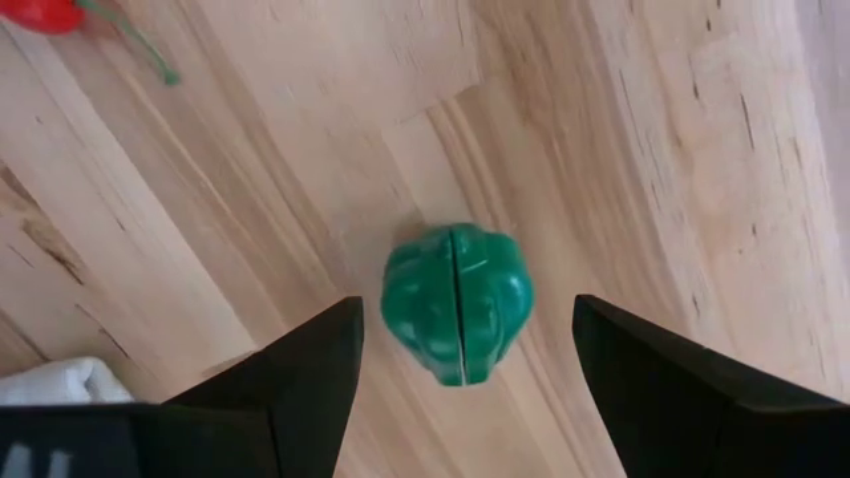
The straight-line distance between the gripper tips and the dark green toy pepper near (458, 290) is 1.7 cm.
